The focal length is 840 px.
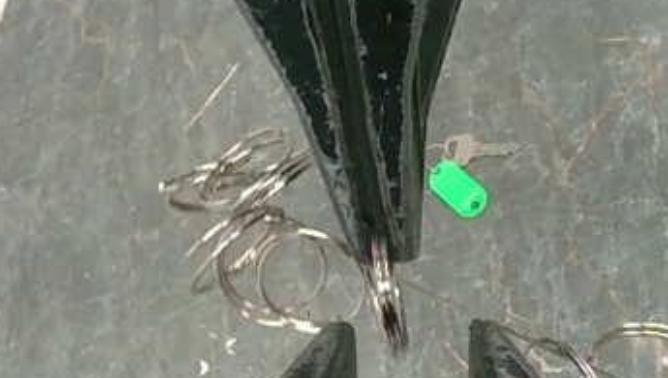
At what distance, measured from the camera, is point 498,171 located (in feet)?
1.720

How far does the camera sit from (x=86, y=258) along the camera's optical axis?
686 mm

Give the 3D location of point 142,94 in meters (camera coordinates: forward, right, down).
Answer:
(0.745, -0.162, -0.081)

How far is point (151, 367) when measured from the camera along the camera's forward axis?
23.57 inches

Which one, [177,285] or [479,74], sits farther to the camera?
[177,285]

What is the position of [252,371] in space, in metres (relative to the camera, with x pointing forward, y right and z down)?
(0.553, -0.052, 0.120)

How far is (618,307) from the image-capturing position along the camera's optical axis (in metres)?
0.445

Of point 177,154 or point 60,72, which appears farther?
point 60,72

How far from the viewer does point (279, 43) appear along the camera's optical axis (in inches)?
4.96

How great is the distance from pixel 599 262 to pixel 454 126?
14.5 cm

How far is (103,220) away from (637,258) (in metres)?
0.430

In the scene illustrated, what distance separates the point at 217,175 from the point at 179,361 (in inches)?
5.66

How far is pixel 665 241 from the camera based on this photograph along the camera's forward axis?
0.448m

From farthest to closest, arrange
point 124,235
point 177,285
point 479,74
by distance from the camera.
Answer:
1. point 124,235
2. point 177,285
3. point 479,74

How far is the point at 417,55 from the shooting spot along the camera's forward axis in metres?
0.140

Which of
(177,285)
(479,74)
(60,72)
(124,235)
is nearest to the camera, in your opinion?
(479,74)

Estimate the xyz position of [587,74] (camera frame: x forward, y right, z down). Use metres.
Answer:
(0.524, 0.162, -0.073)

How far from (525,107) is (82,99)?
16.91 inches

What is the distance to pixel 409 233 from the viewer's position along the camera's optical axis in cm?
14.9

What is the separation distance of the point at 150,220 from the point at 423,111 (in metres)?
0.551

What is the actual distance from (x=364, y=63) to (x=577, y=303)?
36.7 cm

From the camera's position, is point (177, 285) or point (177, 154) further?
point (177, 154)

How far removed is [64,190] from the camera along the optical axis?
73.9 centimetres
